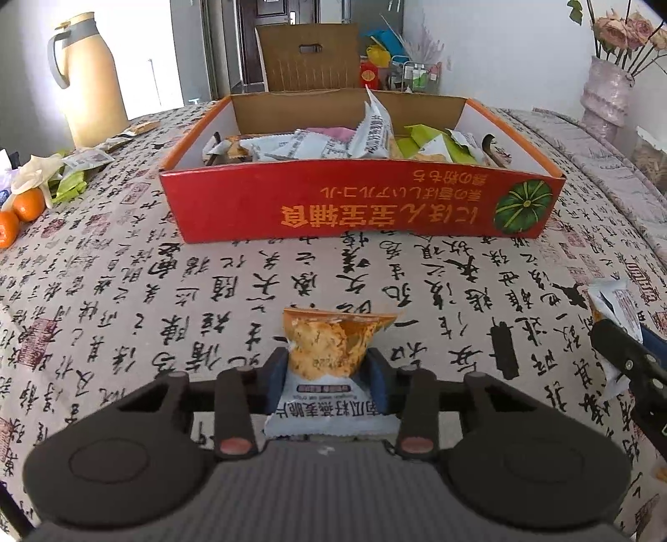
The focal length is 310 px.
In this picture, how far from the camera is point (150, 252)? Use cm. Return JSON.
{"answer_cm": 23.7}
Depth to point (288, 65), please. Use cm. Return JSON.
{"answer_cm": 94.7}
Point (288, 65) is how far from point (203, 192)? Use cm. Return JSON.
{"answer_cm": 103.8}
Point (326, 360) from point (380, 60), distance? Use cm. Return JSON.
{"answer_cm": 270.3}
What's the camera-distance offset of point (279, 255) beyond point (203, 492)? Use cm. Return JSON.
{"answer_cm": 18.9}
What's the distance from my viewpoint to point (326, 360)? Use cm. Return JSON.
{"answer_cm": 12.4}
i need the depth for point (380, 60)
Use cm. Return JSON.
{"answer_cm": 207.5}
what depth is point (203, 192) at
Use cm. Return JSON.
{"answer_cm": 20.4}
